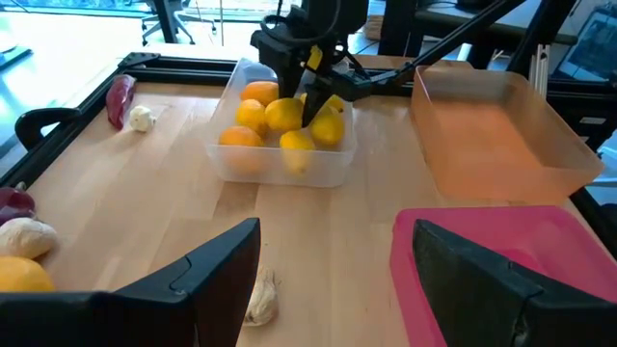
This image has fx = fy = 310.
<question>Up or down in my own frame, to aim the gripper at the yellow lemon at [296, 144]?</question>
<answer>Down.</answer>
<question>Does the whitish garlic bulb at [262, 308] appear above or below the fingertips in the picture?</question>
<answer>Below.</answer>
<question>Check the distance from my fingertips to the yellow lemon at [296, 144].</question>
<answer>11.7 inches.</answer>
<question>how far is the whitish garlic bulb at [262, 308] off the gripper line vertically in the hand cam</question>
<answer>Down by 5.6 inches.</answer>
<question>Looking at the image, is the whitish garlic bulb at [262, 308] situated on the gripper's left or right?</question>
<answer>Left.</answer>
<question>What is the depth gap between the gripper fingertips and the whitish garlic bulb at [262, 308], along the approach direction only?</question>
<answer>4.5 inches.</answer>
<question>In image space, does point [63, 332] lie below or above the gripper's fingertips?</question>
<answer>Below.</answer>
